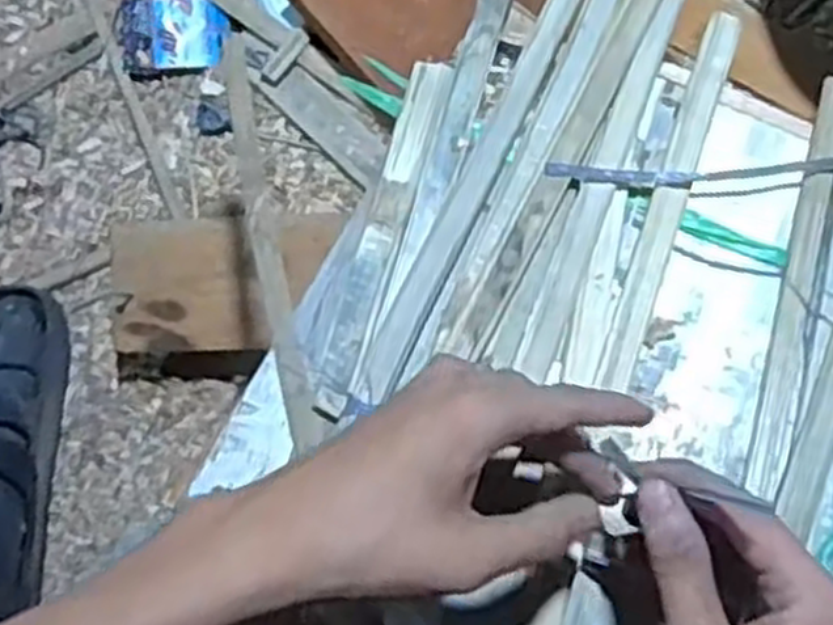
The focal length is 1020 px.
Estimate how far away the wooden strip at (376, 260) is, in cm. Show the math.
Endpoints: (432, 63), (316, 407)
True size ≈ 18.3 cm
Apparent size = √((432 − 316)² + (407 − 63)²) = 363 px
Depth = focal length × true size / apparent size = 1020 × 18.3 / 363 = 51.4 cm
